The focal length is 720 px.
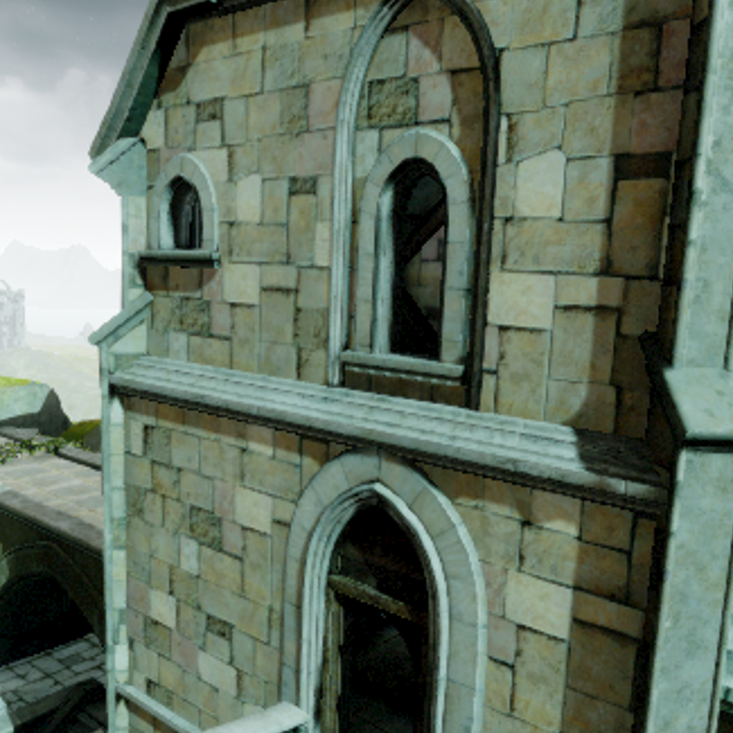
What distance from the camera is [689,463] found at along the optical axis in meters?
5.07

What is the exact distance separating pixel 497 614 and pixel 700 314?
10.2 feet

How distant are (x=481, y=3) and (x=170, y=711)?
9.30 meters

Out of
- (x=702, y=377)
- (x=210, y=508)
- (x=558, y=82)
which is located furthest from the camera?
(x=210, y=508)

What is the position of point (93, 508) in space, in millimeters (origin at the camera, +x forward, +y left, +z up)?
(18320, 6841, -3634)

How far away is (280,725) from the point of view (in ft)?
23.9

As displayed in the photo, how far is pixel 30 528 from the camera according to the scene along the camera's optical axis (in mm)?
17365

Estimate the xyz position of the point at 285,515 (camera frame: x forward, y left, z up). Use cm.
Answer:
(804, 89, -169)

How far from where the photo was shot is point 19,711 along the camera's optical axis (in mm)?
17503

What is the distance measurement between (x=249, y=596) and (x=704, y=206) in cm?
642

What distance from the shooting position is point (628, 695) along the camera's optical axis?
18.3ft

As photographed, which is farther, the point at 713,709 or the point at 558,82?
the point at 558,82

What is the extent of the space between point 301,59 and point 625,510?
18.2 ft

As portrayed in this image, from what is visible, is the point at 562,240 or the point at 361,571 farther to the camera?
the point at 361,571

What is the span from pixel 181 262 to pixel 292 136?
226 cm

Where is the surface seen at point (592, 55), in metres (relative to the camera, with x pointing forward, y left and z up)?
(5.76, -1.79, 2.43)

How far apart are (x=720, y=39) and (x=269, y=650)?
7.44 metres

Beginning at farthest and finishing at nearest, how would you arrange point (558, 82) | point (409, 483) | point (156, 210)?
point (156, 210), point (409, 483), point (558, 82)

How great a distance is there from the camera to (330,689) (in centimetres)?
780

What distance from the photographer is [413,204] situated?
29.7 feet

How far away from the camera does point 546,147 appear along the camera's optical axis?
6043 mm

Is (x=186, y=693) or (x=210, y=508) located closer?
(x=210, y=508)

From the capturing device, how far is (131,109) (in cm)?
933
